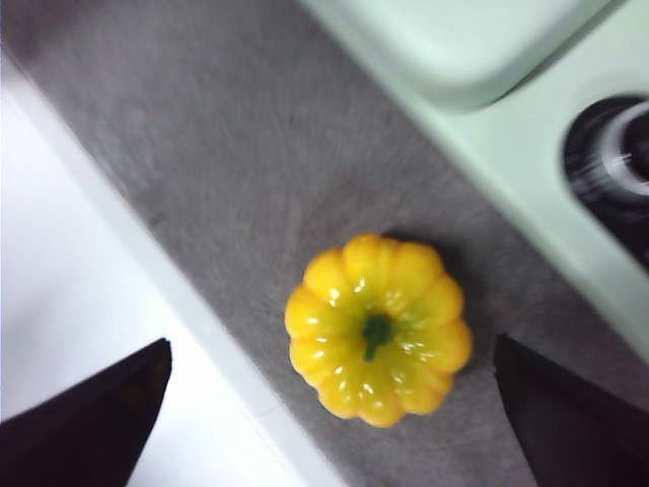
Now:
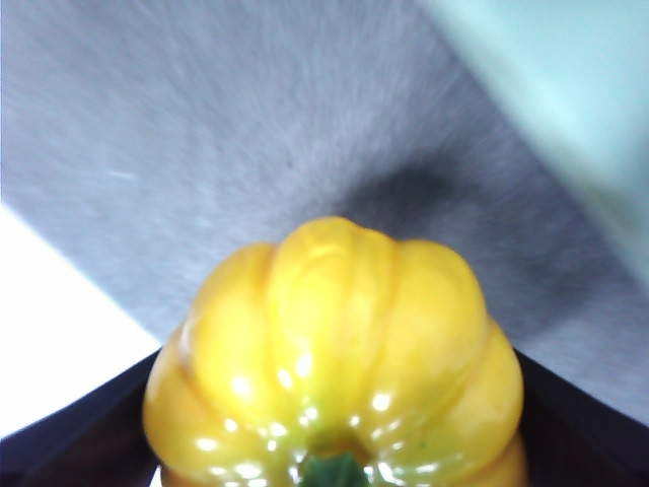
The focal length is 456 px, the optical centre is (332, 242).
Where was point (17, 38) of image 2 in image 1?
[193, 143]
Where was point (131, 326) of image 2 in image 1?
[223, 332]
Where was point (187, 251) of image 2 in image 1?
[271, 277]
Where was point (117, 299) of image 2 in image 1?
[218, 312]
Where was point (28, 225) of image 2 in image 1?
[171, 256]
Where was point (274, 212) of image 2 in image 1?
hidden
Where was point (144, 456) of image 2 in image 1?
on the gripper
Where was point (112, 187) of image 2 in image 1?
[230, 232]
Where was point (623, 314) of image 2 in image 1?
[581, 336]
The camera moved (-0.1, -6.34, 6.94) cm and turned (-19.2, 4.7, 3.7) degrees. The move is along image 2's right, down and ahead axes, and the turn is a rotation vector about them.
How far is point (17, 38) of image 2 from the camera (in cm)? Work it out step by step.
Same point in image 1: (193, 143)
Lens distortion: small
Corrected for the turn = (193, 143) rotated by (19.2, -4.7, -3.7) degrees = (114, -31)
Disparity in x = 114 - 17 = 97 px
Pixels from centre = 114 - 332 = -218 px
Depth = (focal length * move right - pixels from centre * move ahead) / disparity = (456 * (-0.1) - (-218) * 6.94) / 97 = (-45.6 - (-1512.92)) / 97 = 1467.32 / 97 = 15.1 cm
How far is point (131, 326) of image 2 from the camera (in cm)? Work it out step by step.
Same point in image 1: (223, 332)
Lens distortion: small
Corrected for the turn = (223, 332) rotated by (19.2, -4.7, -3.7) degrees = (185, 186)
Disparity in y = 186 - 326 = -140 px
Pixels from centre = 186 - 242 = -56 px
Depth = (focal length * move down - pixels from centre * move ahead) / disparity = (456 * (-6.34) - (-56) * 6.94) / (-140) = (-2891.04 - (-388.64)) / (-140) = -2502.4 / (-140) = 17.9 cm
